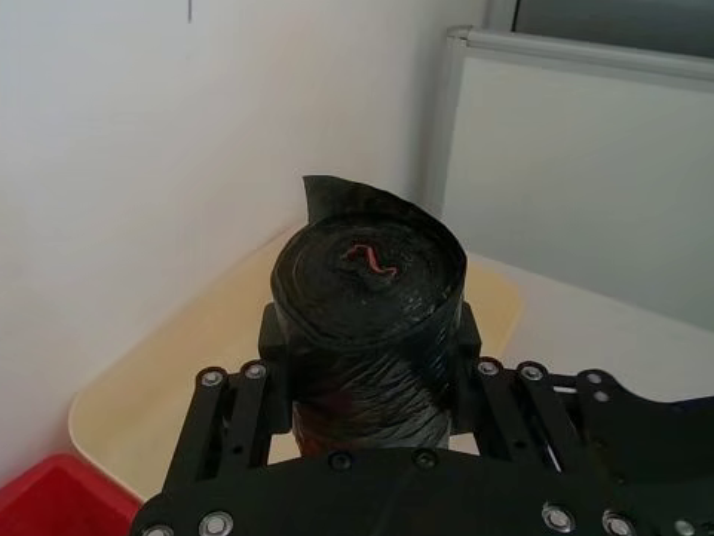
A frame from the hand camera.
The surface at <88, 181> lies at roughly 37 cm from the camera.
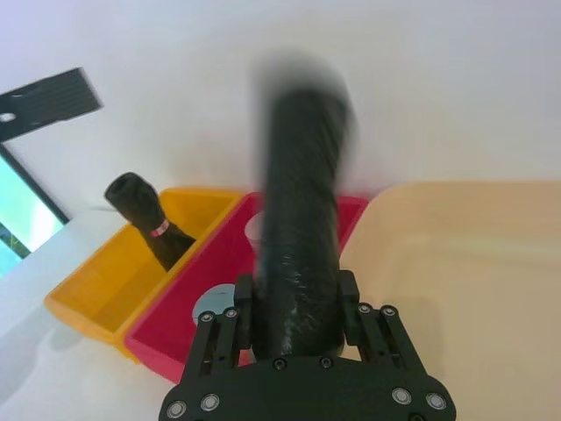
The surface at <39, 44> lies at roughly 50 cm from the camera.
